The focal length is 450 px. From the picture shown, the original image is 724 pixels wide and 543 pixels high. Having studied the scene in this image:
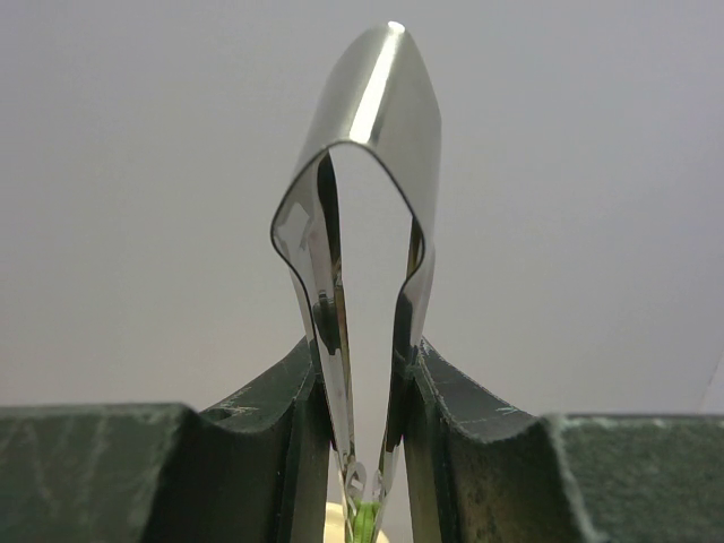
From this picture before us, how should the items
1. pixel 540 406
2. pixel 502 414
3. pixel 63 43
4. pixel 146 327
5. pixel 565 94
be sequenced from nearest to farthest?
pixel 502 414 → pixel 63 43 → pixel 565 94 → pixel 146 327 → pixel 540 406

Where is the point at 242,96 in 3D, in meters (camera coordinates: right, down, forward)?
(-0.097, -0.137, 0.334)

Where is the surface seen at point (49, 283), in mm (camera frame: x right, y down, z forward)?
(-268, 4, 367)

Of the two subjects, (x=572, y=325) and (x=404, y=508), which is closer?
(x=572, y=325)

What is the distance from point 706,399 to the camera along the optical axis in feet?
1.583

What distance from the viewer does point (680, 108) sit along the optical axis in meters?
0.369

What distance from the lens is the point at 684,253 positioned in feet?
1.379

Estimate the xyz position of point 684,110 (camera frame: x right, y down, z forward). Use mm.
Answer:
(264, -141, 369)

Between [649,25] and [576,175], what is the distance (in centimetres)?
12.1

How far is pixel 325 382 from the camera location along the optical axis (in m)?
0.101

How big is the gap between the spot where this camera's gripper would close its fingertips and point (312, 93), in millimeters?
250

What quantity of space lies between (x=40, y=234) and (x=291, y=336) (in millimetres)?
218

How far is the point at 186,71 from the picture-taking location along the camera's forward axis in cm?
32.4

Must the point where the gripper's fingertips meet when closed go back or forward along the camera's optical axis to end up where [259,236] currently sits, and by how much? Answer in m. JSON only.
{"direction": "forward", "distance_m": 0.222}

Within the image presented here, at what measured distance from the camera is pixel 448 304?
41.4cm

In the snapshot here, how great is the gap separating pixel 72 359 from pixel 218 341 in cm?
13.0

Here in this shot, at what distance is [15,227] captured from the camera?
0.348 meters

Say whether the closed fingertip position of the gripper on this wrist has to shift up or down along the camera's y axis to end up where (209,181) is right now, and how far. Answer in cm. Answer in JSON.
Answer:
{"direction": "up", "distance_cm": 9.5}

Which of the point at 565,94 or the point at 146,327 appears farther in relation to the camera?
the point at 146,327

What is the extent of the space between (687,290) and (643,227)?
0.293 ft

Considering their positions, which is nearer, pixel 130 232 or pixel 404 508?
pixel 130 232

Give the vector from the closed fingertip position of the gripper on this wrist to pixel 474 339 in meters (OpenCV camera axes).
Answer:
(0.101, 0.041, 0.280)

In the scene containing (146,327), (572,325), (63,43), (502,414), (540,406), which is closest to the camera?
(502,414)

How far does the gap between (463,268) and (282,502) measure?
35.5 centimetres

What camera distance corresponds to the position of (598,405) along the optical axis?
1.556ft

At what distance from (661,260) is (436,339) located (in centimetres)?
22.8

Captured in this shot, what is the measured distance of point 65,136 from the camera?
1.080 ft
